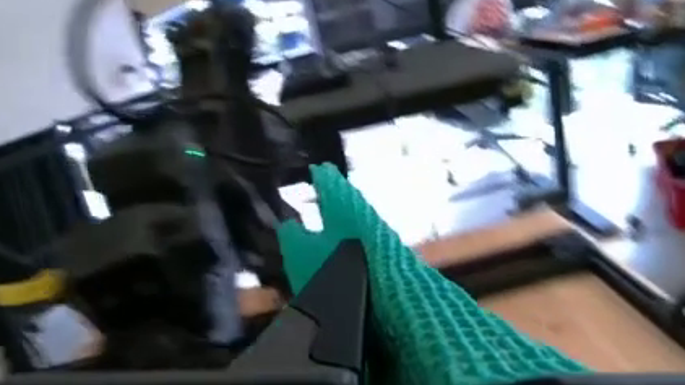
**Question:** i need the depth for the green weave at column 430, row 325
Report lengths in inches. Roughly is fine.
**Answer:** 3

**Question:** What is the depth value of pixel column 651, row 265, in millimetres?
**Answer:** 2040

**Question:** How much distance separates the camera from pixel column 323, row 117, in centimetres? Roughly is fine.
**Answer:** 94

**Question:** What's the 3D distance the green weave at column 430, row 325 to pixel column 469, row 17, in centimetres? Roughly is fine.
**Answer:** 329

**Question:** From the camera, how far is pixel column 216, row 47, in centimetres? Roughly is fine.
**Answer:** 47

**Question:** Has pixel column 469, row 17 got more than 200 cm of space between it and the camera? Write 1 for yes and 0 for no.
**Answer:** 1

